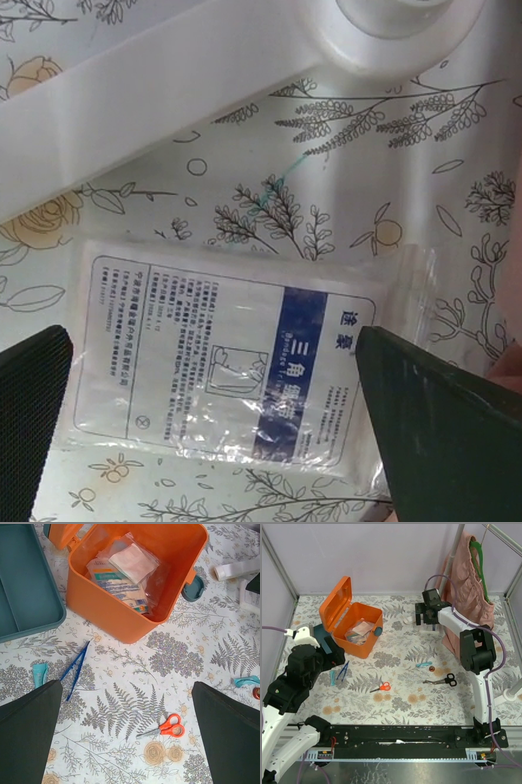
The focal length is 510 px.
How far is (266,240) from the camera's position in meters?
0.18

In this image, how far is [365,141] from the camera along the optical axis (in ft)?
0.57

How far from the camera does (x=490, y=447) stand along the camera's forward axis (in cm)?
8.1

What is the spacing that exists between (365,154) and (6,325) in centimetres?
13.6

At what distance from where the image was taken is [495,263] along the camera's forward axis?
188mm

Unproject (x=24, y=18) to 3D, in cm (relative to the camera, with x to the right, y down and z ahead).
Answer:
(-7.5, -7.6, 15.6)

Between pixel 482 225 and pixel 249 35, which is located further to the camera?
pixel 482 225

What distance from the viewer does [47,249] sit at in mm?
167

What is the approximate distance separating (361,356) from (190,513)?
3.78 inches

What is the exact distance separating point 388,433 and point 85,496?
0.12 metres

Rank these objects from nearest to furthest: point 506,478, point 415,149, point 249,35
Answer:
point 506,478
point 249,35
point 415,149

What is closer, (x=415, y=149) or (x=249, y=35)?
(x=249, y=35)

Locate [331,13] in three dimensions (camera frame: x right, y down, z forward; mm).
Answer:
(19, -67, 142)

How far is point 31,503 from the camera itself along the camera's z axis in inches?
4.46

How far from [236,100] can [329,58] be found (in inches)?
1.12

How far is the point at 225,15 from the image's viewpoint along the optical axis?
0.470 feet

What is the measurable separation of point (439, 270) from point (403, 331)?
0.97 inches

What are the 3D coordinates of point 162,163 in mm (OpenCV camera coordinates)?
(-33, -32, 168)

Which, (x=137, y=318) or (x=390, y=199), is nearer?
(x=137, y=318)

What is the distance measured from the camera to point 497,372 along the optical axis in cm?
18.7

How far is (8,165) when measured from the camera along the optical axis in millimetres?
143

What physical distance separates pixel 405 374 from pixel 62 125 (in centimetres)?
11.3

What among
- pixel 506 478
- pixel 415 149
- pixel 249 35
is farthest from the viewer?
pixel 415 149
